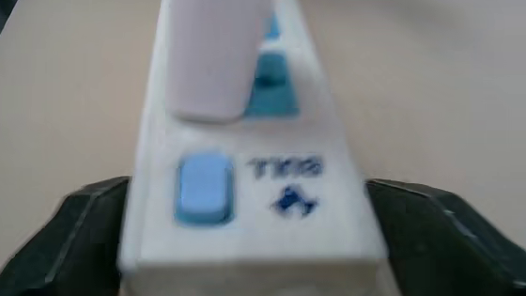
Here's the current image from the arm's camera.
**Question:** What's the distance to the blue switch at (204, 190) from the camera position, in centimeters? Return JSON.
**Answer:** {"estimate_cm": 8.1}

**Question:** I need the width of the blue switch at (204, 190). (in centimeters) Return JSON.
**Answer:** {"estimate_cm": 1.3}

